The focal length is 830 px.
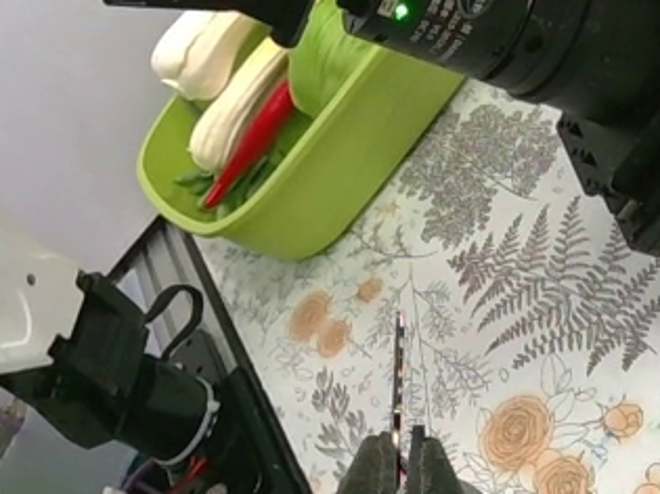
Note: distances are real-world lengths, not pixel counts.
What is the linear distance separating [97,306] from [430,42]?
315 mm

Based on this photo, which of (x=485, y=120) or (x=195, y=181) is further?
(x=195, y=181)

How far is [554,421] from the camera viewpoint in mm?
374

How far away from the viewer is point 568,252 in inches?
16.84

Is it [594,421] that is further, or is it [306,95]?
[306,95]

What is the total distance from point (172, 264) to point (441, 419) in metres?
0.415

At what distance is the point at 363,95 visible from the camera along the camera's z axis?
1.770 ft

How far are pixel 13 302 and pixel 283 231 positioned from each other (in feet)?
0.588

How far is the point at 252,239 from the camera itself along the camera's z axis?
573 mm

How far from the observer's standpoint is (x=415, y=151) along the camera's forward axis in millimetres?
590

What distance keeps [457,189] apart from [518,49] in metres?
0.261

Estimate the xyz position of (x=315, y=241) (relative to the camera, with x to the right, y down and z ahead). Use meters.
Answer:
(-0.009, -0.003, 0.586)

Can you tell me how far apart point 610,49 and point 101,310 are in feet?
1.141

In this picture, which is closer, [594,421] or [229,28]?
[594,421]

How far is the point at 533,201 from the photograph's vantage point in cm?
47.1

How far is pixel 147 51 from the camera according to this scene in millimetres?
778

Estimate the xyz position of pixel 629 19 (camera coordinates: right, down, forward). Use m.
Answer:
(0.098, -0.074, 0.271)

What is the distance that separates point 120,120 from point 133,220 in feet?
0.329

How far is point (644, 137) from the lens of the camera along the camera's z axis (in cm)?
28.7

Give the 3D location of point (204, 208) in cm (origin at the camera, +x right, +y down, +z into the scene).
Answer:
(-10.3, -3.1, 70.6)

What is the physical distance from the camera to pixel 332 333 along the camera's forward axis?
1.768 feet

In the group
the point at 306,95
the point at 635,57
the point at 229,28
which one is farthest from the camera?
the point at 229,28

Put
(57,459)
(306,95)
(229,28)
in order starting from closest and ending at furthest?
1. (306,95)
2. (229,28)
3. (57,459)
